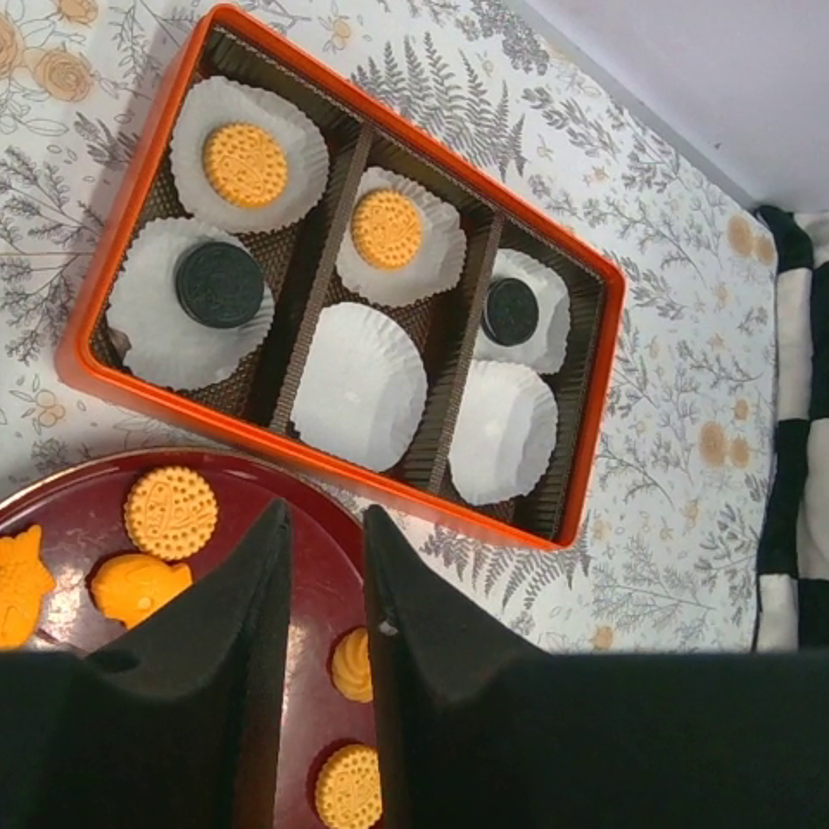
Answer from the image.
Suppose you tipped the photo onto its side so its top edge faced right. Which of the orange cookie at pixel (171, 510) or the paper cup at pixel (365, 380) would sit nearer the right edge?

The paper cup.

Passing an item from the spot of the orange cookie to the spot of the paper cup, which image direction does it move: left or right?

Right.

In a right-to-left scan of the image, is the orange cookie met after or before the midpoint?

After.

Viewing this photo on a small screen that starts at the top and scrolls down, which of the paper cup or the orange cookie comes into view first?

The paper cup.

